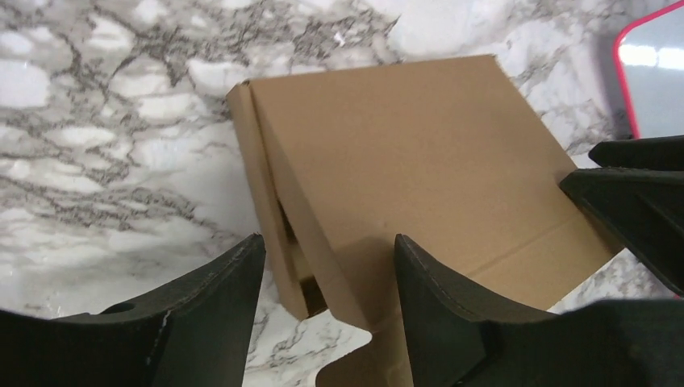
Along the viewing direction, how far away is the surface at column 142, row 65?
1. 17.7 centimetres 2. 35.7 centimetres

1

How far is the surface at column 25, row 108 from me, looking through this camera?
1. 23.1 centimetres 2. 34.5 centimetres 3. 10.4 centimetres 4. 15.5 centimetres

4

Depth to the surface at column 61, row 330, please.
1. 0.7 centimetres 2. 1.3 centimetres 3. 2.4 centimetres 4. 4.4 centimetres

4

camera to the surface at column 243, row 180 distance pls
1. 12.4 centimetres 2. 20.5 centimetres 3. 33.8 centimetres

2

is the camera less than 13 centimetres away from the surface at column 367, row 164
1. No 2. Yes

1

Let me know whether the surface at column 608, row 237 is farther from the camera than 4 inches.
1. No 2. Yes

2

